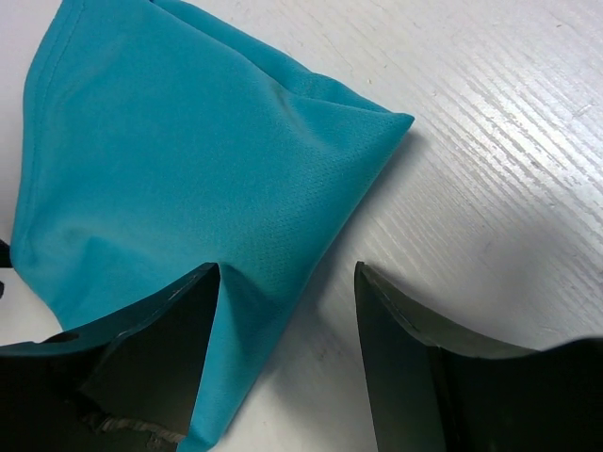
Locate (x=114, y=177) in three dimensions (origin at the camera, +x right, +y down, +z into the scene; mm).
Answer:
(-96, -28, 187)

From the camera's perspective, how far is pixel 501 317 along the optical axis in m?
0.129

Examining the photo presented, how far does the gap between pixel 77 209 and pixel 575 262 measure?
0.229 m

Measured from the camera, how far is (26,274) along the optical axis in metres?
0.239

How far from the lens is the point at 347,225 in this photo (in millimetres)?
160

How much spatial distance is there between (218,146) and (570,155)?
12.8cm

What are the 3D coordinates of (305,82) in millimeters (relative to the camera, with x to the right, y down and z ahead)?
(2, -64, 159)

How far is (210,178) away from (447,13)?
112 mm

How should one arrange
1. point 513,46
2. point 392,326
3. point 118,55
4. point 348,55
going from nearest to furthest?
point 392,326
point 513,46
point 348,55
point 118,55

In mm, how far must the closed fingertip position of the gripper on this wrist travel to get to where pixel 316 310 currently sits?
30

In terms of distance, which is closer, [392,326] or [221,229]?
[392,326]

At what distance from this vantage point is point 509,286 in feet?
0.418

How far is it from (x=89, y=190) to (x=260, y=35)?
121 millimetres

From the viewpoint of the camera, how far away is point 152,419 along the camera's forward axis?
84mm

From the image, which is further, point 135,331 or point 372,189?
point 372,189

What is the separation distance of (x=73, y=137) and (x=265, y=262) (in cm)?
14.0

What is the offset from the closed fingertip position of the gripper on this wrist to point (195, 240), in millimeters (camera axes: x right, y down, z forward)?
(-40, -13, 13)

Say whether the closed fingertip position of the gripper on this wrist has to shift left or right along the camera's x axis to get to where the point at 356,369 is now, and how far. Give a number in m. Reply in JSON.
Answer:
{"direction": "right", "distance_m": 0.030}

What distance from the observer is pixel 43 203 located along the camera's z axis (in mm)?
218

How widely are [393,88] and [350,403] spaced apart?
134 millimetres

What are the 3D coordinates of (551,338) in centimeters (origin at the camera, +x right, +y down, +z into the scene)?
(8.3, 3.5, 12.1)

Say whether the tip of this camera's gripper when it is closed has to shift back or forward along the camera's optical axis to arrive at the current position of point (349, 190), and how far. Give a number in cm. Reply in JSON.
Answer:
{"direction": "back", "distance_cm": 1.8}

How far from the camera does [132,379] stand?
74 millimetres

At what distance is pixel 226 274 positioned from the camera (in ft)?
0.503

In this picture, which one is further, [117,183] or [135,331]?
[117,183]

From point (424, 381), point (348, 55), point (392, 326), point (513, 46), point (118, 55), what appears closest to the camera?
point (424, 381)

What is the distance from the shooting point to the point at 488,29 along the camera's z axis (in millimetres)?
129
